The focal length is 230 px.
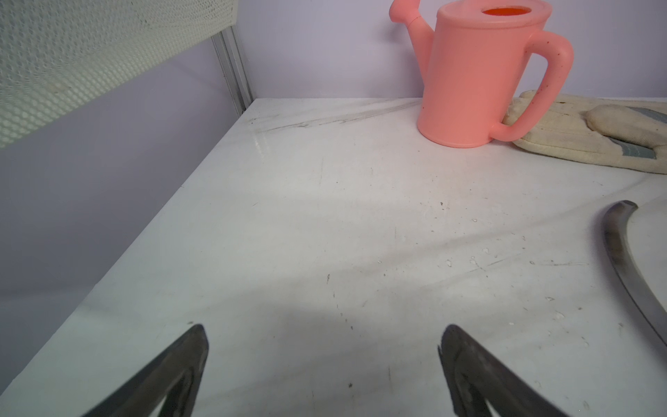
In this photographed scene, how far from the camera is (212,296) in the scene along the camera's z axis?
19.2 cm

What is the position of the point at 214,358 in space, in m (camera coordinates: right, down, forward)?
(-0.079, 0.099, 0.161)

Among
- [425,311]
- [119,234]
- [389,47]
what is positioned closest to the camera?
[425,311]

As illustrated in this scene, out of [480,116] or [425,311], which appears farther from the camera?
[480,116]

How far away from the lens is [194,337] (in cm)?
8.7

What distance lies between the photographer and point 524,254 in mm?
186

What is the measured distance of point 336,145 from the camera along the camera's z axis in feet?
1.03

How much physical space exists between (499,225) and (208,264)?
26.1cm

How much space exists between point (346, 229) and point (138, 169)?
0.26 meters

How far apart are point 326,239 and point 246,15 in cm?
38.4

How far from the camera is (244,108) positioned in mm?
458

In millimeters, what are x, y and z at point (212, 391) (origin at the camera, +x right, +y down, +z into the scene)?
(-74, 111, 149)

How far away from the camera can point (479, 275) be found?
18.0 cm

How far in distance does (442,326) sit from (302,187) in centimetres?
18.1

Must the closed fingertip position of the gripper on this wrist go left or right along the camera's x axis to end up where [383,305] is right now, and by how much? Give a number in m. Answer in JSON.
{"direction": "right", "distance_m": 0.040}

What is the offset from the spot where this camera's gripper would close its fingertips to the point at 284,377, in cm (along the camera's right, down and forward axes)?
(-2.8, 5.3, 5.4)

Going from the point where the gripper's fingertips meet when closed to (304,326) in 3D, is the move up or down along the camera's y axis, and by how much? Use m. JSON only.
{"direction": "down", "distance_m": 0.032}

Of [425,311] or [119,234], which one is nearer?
[425,311]

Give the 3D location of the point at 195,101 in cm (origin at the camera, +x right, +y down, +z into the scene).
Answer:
(-20.1, -14.6, 35.6)

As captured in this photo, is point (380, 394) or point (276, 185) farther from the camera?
point (276, 185)

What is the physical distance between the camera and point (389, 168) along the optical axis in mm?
273

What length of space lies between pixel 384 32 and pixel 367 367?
0.41 m

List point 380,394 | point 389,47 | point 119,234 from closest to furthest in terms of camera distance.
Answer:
point 380,394, point 119,234, point 389,47

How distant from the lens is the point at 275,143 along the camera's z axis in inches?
13.22

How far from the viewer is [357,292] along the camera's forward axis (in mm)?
181

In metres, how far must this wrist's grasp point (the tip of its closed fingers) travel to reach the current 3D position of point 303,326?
0.08
